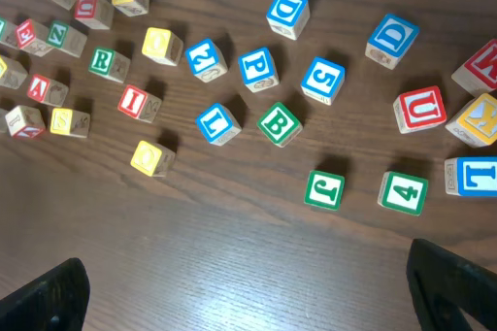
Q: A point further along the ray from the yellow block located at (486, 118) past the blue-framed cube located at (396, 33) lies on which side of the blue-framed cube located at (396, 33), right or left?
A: left
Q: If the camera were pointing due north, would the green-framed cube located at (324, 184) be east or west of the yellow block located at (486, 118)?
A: west
